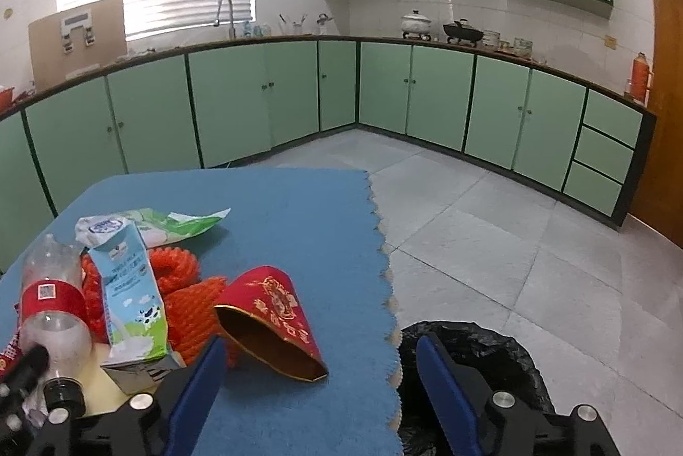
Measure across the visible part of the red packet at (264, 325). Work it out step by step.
True size ≈ 8.2 cm
Edge pixels: (243, 273), (285, 376)
Apparent size = sqrt((285 - 243)^2 + (376 - 273)^2) = 111 px
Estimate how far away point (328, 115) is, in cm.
221.7
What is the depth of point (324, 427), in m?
0.191
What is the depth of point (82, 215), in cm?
43.4
